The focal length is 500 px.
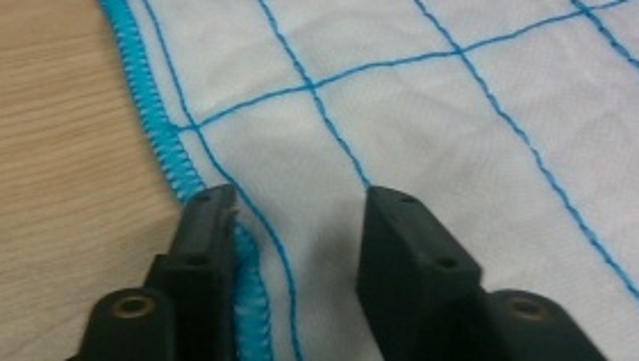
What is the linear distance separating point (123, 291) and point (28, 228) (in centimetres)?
5.5

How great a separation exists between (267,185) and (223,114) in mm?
25

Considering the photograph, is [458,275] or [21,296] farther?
[21,296]

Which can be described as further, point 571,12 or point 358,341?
point 571,12

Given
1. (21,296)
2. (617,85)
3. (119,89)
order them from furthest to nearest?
(617,85) → (119,89) → (21,296)

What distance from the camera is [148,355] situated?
5.8 centimetres

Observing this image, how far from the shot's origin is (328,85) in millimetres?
143

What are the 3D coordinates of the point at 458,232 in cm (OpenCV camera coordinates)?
(3.3, 1.3, 12.3)

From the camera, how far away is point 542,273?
121mm

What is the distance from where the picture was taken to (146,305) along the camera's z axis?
0.067 metres

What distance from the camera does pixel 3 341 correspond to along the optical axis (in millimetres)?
93

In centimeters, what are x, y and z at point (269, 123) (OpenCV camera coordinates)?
(-1.4, -1.5, 13.3)

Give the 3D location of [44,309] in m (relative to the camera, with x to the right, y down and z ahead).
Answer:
(-0.059, 0.028, 0.098)

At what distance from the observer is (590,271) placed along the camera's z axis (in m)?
0.123

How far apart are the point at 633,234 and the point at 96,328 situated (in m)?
0.126

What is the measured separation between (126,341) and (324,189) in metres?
0.072

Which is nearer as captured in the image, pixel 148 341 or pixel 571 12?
pixel 148 341

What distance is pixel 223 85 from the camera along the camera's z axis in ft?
0.452

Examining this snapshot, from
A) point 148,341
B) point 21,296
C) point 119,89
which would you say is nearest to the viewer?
point 148,341

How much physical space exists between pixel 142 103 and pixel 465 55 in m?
0.096

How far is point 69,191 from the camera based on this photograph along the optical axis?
11.3 centimetres

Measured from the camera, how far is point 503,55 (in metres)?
0.158
